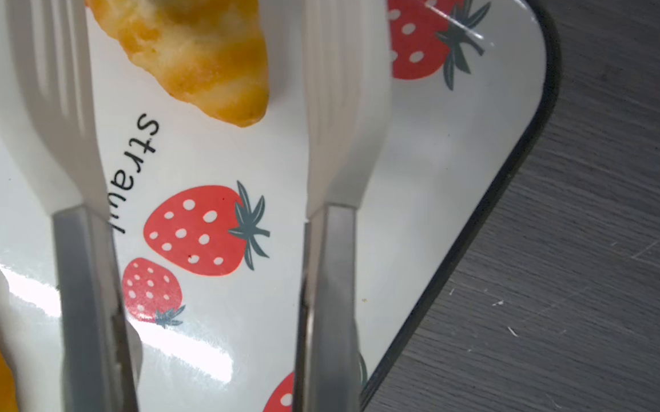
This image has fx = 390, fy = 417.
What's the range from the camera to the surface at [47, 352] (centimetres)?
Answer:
~18.3 cm
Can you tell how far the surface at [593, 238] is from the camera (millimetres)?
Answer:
~245 mm
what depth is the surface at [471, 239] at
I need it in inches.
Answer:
~8.5 in
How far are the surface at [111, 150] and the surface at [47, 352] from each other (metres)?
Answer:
~0.114 m
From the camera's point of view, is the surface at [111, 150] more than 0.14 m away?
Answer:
yes
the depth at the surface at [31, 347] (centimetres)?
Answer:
~18.0 cm
